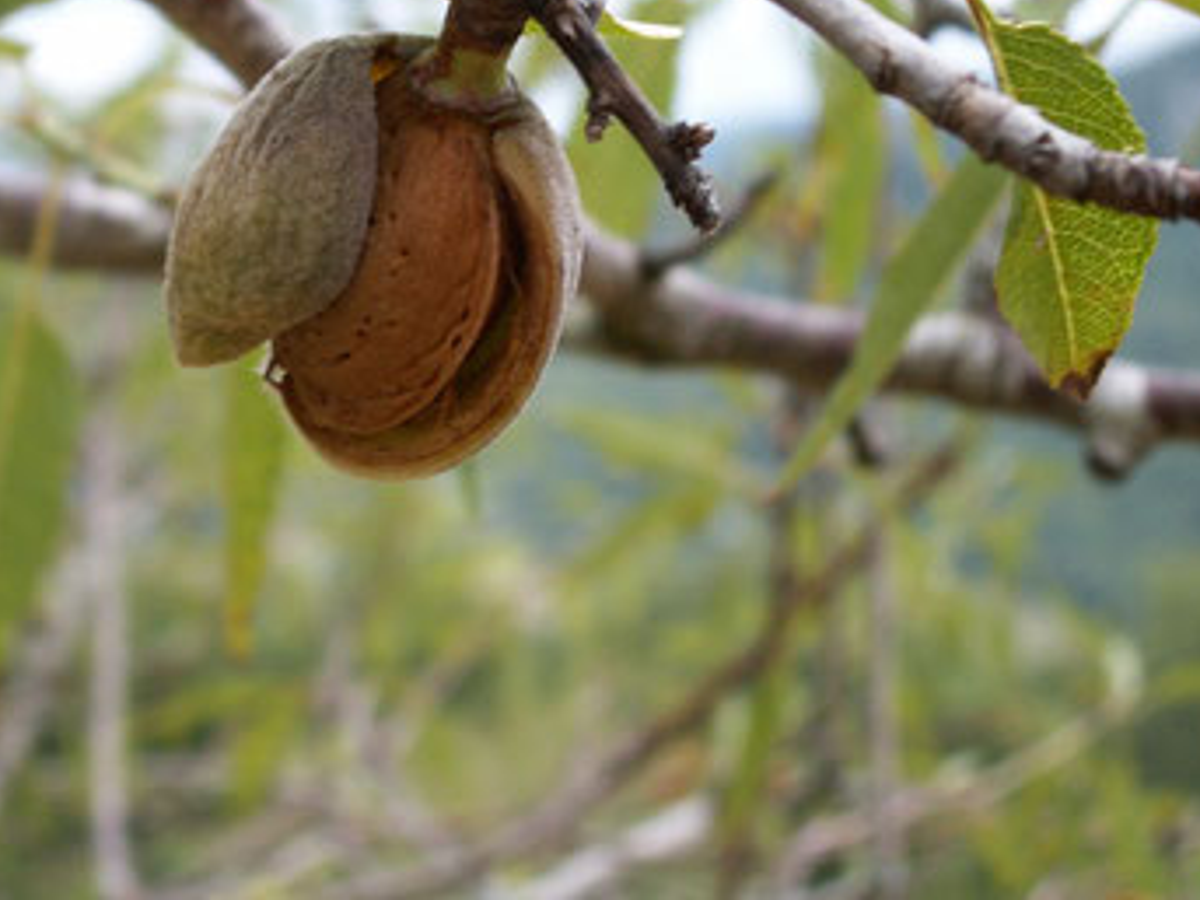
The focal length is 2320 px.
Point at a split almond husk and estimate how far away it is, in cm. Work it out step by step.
Location: (407, 257)
Edge pixels: (281, 64), (481, 446)
Size in pixels = √((481 − 281)² + (446 − 64)²) = 431 px
True size ≈ 4.2 cm
Distance from the camera = focal length × true size ÷ size in pixels = 2320 × 4.2 ÷ 431 = 22.6 cm
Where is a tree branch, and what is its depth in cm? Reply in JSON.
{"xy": [848, 19], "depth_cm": 19.2}
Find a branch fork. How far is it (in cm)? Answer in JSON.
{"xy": [572, 26], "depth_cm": 21.0}
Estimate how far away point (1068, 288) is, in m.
0.24
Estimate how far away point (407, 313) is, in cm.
22.7
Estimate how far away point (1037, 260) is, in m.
0.24
